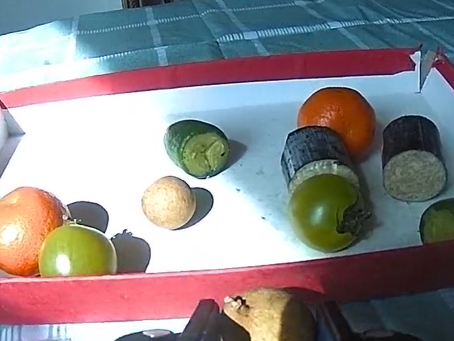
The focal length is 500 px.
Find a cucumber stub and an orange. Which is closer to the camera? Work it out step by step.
Cucumber stub: at (199, 147), depth ≈ 26.6 cm
Orange: at (23, 216), depth ≈ 20.5 cm
Depths: 20.5 < 26.6
Closer: orange
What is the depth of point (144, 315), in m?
0.19
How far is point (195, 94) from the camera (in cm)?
33.5
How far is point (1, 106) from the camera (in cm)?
32.0
